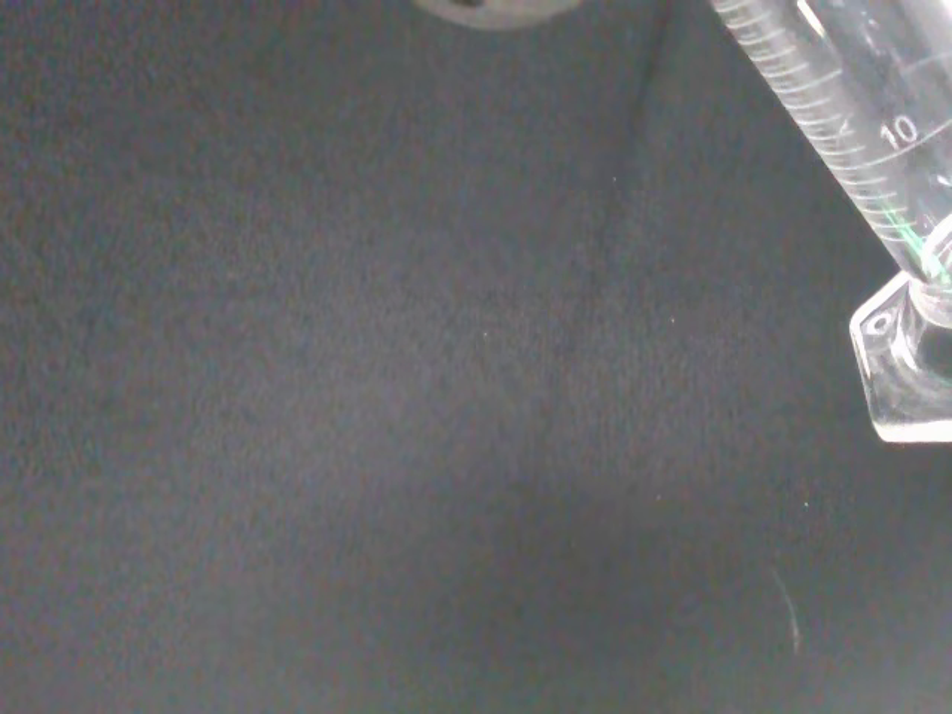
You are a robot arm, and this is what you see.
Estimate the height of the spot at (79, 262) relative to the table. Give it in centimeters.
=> 0.0 centimeters
